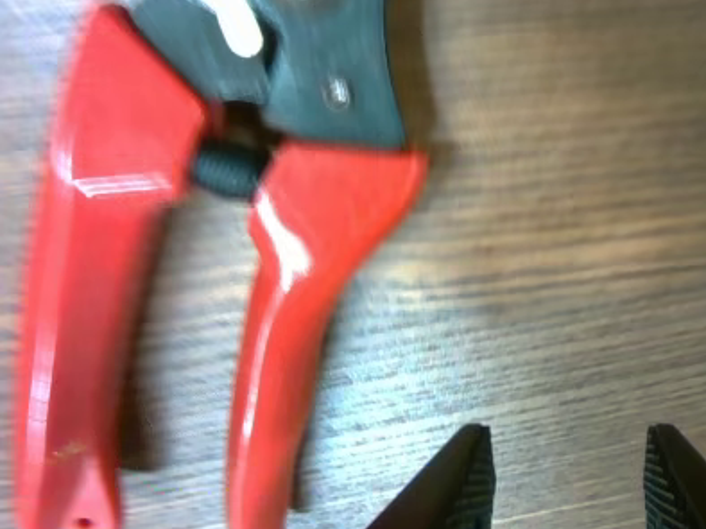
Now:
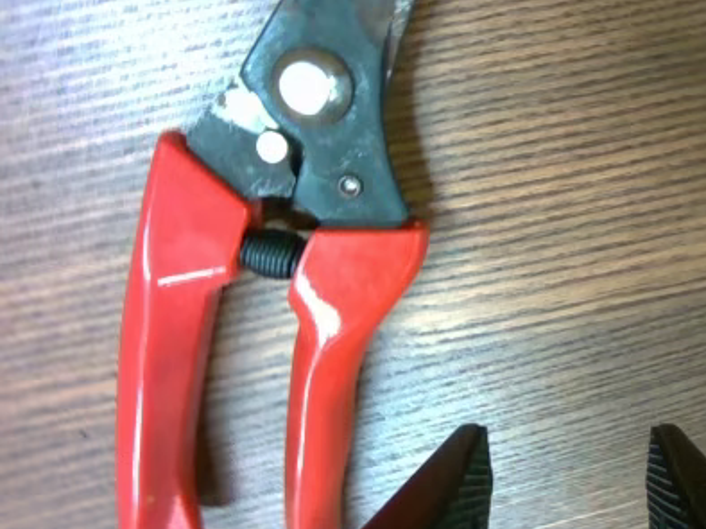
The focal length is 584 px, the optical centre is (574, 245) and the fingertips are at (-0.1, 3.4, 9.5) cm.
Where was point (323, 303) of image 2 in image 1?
[291, 236]
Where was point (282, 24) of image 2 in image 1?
out of view
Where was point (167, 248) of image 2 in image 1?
[96, 149]
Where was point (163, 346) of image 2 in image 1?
[83, 274]
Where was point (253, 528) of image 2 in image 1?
[185, 498]
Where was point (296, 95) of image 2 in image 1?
out of view
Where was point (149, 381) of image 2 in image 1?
[62, 317]
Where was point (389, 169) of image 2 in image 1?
[388, 79]
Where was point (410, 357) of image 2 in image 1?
[389, 314]
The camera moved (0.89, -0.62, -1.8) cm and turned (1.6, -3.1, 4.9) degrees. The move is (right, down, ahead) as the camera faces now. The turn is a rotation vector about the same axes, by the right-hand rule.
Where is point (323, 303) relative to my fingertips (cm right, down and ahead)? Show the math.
In image 1: (291, 236)
Lens distortion: small
Corrected for the turn = (291, 236) rotated by (-1.6, 3.1, -4.9) degrees = (330, 275)
Parallax in y = 275 - 303 = -28 px
Pixels from centre = 275 - 245 = 30 px
Depth = (focal length * move down - pixels from centre * move ahead) / parallax = (584 * (-0.62) - 30 * (-1.8)) / (-28) = (-362.08 - (-54)) / (-28) = -308.08 / (-28) = 11.0 cm
Right of the camera = (x - centre x) * depth / focal length = (323 - 574) * 11.0 / 584 = -4.7 cm
Down from the camera = (y - centre y) * depth / focal length = (303 - 245) * 11.0 / 584 = 1.1 cm
From the fingertips = (right, down, depth) - fingertips = (-4.7, 1.1, 11.0) - (-0.1, 3.4, 9.5) = (-4.6, -2.3, 1.5) cm
Between the fingers? no
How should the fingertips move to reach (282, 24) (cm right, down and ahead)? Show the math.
In image 1: out of view, so can't triangulate
Estimated depth ≈ 9.8 cm
Right of the camera = (x - centre x) * depth / focal length = (282 - 574) * 9.8 / 584 = -4.9 cm
Down from the camera = (y - centre y) * depth / focal length = (24 - 245) * 9.8 / 584 = -3.7 cm
From the fingertips = (right, down, depth) - fingertips = (-4.9, -3.7, 9.8) - (-0.1, 3.4, 9.5) = (-4.8, -7.1, 0.3) cm
Between the fingers? no
